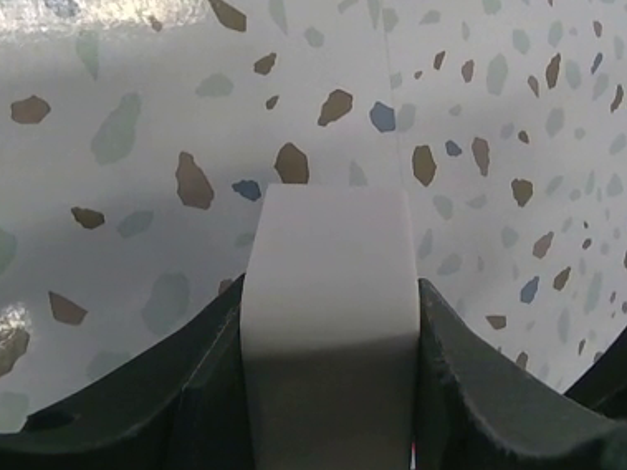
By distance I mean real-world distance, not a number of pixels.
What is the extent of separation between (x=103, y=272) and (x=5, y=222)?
0.03 meters

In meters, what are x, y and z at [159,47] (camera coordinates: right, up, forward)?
(-0.049, 0.060, 0.206)

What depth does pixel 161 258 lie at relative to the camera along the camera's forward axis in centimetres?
21.9

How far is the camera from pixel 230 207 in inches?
9.10

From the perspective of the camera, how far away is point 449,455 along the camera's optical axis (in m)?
0.08

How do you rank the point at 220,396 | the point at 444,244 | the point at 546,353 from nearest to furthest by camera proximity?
1. the point at 220,396
2. the point at 444,244
3. the point at 546,353

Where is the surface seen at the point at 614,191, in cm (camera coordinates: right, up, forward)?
(19.2, 2.8, 39.3)

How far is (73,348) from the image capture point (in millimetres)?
207

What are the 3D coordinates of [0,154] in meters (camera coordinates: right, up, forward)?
(-0.086, 0.023, 0.185)

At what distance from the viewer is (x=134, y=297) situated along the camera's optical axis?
0.21 meters

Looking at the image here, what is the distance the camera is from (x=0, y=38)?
0.18m

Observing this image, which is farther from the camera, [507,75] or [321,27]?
[507,75]

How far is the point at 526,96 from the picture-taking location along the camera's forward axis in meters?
0.32

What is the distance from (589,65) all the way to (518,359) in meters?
0.17

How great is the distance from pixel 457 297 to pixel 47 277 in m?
0.19

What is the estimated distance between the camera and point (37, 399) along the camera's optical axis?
20.3 cm

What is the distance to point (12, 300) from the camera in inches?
7.62

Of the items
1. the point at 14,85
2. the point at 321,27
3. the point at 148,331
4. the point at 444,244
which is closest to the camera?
the point at 14,85

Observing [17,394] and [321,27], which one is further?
[321,27]

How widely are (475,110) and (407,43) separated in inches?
2.15

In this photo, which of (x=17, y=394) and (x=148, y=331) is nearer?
(x=17, y=394)

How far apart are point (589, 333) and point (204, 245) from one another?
27.7 centimetres
